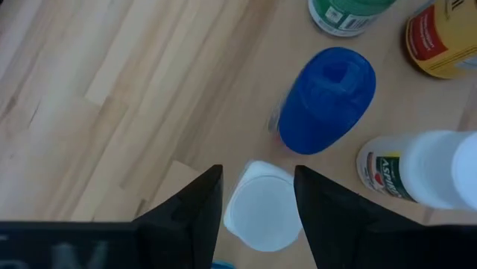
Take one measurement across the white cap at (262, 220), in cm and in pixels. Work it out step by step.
True span ≈ 4.3 cm
Edges: (250, 247), (285, 172)
Span in pixels = √((285 − 250)² + (247 − 172)²) = 83 px
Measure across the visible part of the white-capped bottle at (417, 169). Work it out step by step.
True span ≈ 4.4 cm
Edges: (417, 134), (417, 202)
Span in pixels = 202 − 134 = 68 px
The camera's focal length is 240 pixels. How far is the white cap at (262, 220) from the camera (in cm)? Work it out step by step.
Distance from the camera = focal length × true span / span in pixels = 240 × 4.3 / 83 = 12.4 cm
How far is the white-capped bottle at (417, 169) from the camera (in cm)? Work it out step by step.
Distance from the camera = focal length × true span / span in pixels = 240 × 4.4 / 68 = 15.5 cm
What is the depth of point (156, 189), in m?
0.251
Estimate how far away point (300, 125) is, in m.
0.133
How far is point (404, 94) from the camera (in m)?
0.222
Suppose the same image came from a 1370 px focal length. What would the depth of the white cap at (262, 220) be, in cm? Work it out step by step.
Distance from the camera = focal length × true span / span in pixels = 1370 × 4.3 / 83 = 71.0 cm
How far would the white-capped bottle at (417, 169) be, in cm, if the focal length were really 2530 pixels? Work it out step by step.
Distance from the camera = focal length × true span / span in pixels = 2530 × 4.4 / 68 = 163.7 cm
